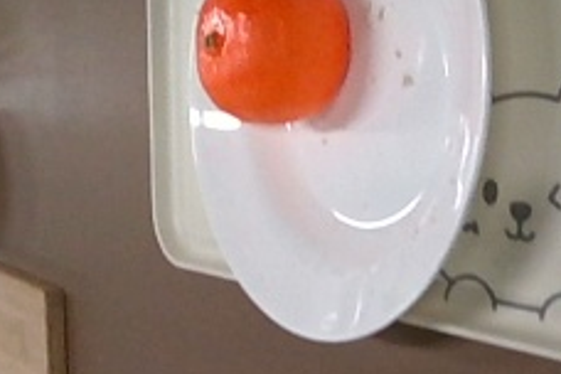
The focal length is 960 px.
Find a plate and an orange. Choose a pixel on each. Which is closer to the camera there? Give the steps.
Plate: at (335, 210), depth ≈ 47.9 cm
Orange: at (269, 23), depth ≈ 41.7 cm
Comparison: 41.7 < 47.9
Closer to the camera: orange
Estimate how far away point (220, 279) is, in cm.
57.7
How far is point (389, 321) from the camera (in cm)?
41.3
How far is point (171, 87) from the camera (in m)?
0.594
